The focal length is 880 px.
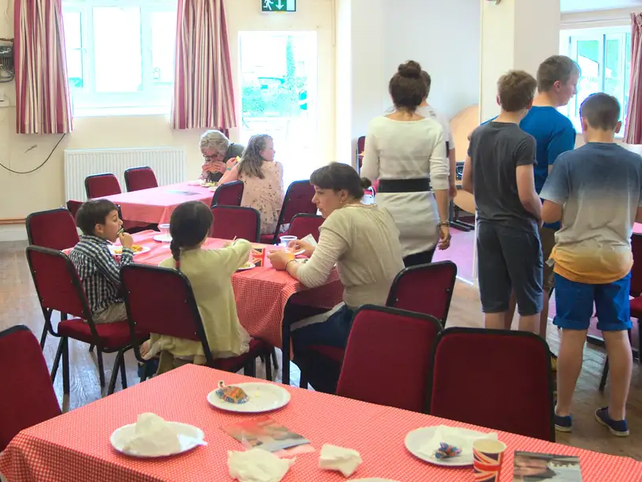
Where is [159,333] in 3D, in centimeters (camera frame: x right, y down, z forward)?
(-70, 40, 377)

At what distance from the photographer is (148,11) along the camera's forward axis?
30.4ft

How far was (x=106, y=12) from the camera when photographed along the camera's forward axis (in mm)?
9172

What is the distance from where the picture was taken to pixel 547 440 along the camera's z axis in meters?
2.71

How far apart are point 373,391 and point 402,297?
668 millimetres

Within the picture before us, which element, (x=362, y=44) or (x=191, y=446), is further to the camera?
(x=362, y=44)

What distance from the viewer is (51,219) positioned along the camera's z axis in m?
5.23

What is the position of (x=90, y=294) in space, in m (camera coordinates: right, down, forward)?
(-1.07, 0.25, 4.04)

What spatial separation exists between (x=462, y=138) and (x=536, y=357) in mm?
7022

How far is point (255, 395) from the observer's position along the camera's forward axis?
2.58 meters

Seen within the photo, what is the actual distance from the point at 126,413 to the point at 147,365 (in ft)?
5.13

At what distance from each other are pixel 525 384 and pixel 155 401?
109cm

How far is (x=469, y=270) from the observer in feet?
24.7

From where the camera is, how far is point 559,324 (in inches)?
164

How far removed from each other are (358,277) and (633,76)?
6.25 m

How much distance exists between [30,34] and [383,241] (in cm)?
610

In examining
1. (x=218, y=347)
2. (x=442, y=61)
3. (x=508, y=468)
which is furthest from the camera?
(x=442, y=61)

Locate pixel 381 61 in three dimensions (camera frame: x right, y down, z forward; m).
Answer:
(0.64, -1.93, 9.57)

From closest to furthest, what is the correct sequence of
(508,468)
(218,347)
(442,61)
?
(508,468)
(218,347)
(442,61)

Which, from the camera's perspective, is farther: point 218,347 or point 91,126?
point 91,126

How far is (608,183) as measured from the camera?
12.7 ft

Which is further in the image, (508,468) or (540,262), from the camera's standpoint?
(540,262)

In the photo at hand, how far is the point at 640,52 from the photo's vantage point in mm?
8934
